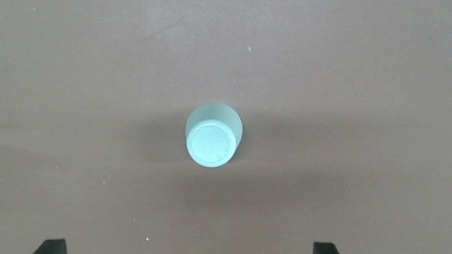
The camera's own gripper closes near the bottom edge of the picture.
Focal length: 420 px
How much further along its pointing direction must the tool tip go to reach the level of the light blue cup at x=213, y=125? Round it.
About 12 inches.
